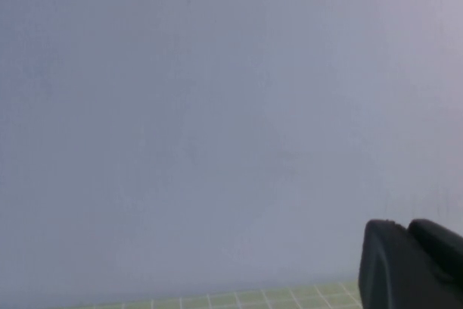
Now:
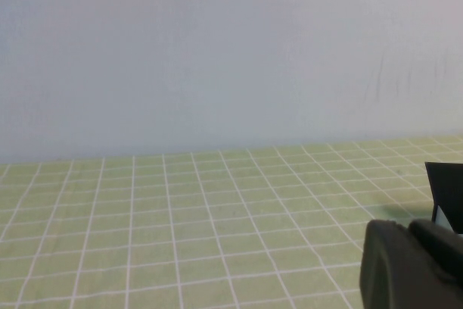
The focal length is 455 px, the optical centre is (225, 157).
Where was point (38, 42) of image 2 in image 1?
[70, 202]
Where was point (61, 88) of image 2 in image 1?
[88, 241]
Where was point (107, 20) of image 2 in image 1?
[133, 180]
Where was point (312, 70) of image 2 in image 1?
[321, 215]
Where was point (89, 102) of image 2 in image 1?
[113, 253]
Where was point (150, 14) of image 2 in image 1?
[170, 173]
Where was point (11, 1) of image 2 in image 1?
[48, 168]
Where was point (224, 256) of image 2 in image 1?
out of view
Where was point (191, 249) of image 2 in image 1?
out of view
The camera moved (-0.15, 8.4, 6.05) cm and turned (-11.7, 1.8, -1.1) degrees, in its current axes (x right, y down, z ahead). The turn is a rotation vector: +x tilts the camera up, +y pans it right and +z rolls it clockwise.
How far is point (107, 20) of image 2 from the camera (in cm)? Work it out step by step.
In image 1: (133, 180)
Lens distortion: small
Without the rotation = (133, 180) rotated by (11.7, -1.8, 1.1) degrees = (117, 84)
Shift in y = 84 - 20 = 64 px
Pixels from centre = 84 - 157 = -73 px
Depth = (focal length · move down - pixels from centre · move ahead) / shift = (455 · 8.4 - (-73) · 6.05) / 64 = (3822 - (-441.65)) / 64 = 4263.65 / 64 = 66.6 cm
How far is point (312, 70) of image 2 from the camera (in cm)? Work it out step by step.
In image 1: (321, 215)
Lens distortion: small
Without the rotation = (321, 215) rotated by (11.7, -1.8, 1.1) degrees = (305, 123)
Shift in y = 123 - 70 = 53 px
Pixels from centre = 123 - 157 = -34 px
Depth = (focal length · move down - pixels from centre · move ahead) / shift = (455 · 8.4 - (-34) · 6.05) / 53 = (3822 - (-205.7)) / 53 = 4027.7 / 53 = 76.0 cm
